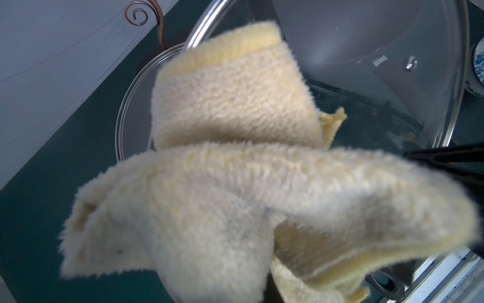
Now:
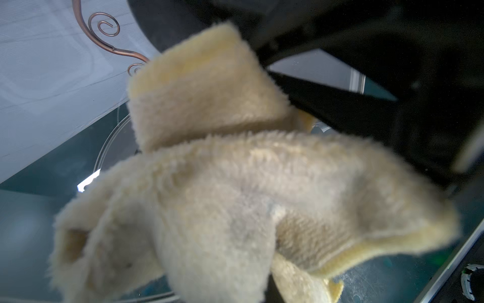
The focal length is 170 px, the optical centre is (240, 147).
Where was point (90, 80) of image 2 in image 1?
[68, 39]
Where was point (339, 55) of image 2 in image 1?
moved
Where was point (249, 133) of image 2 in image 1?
moved
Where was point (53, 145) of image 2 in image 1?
[52, 127]
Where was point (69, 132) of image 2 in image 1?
[65, 110]
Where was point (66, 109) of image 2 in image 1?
[51, 83]
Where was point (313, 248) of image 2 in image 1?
moved
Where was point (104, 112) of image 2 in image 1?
[95, 79]
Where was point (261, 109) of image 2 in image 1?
moved
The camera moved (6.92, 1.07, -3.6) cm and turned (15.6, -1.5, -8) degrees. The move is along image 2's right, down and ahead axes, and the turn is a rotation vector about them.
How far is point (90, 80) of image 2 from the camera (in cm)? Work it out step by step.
Match in image 1: (68, 39)
Lens distortion: small, but non-square pixels can throw off triangulation
Estimated depth ≈ 41.6 cm
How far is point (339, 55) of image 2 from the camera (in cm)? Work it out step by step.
Match in image 1: it moved, so can't triangulate
Estimated depth ≈ 7.2 cm
